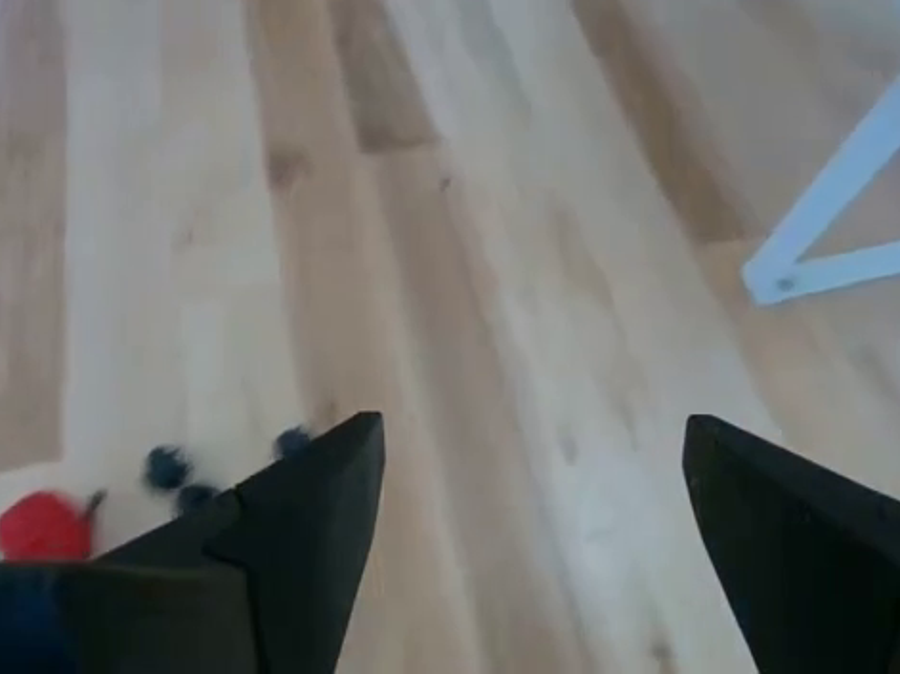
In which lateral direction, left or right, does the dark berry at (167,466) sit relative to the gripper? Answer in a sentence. Horizontally, the dark berry at (167,466) is offset from the gripper to the left.
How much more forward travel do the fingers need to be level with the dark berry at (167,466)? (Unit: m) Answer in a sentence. For the fingertips to be even with the dark berry at (167,466), the arm must advance 0.086 m.
